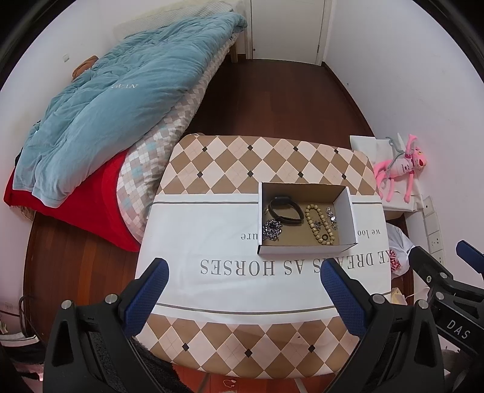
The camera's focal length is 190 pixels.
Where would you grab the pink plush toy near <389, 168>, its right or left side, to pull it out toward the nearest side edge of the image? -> right
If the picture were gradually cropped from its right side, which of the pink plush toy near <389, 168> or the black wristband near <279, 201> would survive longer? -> the black wristband
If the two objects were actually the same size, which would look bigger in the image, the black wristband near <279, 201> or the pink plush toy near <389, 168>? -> the black wristband
